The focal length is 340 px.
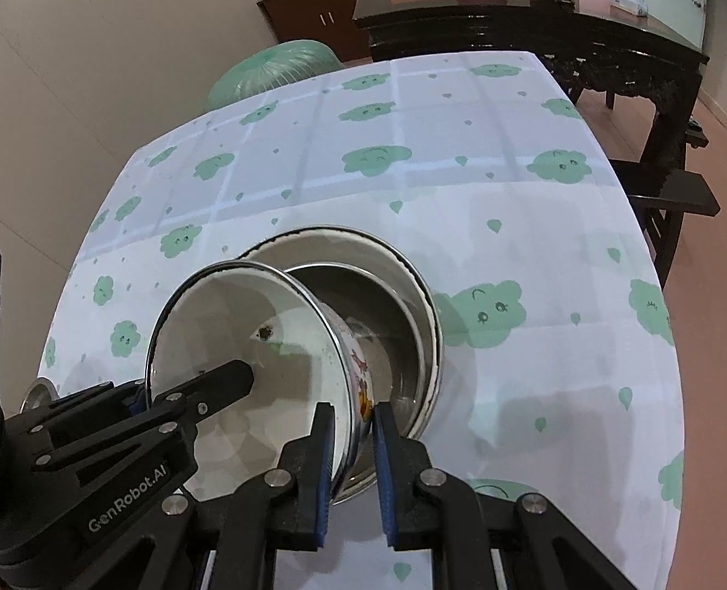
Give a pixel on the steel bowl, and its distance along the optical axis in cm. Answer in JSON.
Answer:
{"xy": [389, 305], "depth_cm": 17.7}

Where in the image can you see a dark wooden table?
(564, 32)

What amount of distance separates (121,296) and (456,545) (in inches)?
17.17

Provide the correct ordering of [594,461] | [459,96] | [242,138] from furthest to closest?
[242,138]
[459,96]
[594,461]

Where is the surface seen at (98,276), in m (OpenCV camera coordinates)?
(-0.390, -0.038, 0.383)

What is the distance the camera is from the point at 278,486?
0.07 metres

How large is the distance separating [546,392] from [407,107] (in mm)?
328

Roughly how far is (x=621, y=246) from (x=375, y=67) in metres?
0.41

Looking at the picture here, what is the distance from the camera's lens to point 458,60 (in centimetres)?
38.3

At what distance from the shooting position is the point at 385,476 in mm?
83

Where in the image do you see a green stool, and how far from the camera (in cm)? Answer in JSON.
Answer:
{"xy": [275, 73], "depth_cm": 92.7}

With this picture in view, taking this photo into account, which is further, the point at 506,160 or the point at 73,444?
the point at 506,160

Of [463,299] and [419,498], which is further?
[463,299]

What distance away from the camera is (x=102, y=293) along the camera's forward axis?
0.36 m

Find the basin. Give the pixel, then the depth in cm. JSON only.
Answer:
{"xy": [346, 248], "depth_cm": 19.5}

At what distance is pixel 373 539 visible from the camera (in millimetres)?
166

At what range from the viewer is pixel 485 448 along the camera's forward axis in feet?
0.58

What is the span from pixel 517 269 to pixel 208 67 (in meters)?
1.71

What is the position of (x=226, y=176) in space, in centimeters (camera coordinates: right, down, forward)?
(-16.8, -15.1, 37.6)

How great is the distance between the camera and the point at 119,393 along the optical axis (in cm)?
13.0

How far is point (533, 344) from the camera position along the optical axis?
7.69 inches
